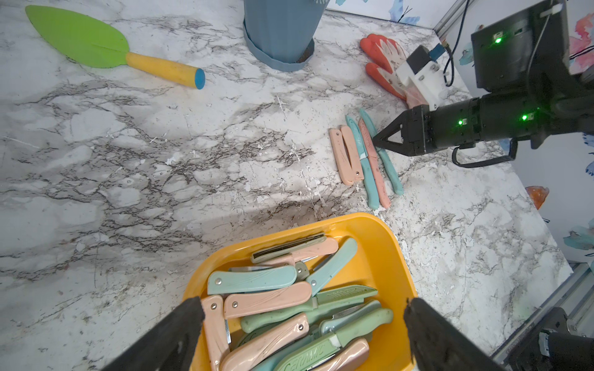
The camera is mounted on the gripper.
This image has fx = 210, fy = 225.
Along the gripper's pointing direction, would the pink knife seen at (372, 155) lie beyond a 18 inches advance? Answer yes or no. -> no
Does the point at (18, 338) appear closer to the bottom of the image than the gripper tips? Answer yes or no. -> Yes.
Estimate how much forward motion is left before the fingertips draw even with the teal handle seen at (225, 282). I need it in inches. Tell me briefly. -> Roughly 3.6 inches ahead of the tips.
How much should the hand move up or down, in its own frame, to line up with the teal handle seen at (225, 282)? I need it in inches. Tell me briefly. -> Move 3.7 inches down.
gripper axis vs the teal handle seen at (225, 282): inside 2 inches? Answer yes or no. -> no
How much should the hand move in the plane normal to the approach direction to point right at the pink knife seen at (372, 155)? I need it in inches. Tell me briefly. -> The gripper should go 5.2 inches right and 1.3 inches down.
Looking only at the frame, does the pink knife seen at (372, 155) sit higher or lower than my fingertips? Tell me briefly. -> The pink knife seen at (372, 155) is higher in the frame.
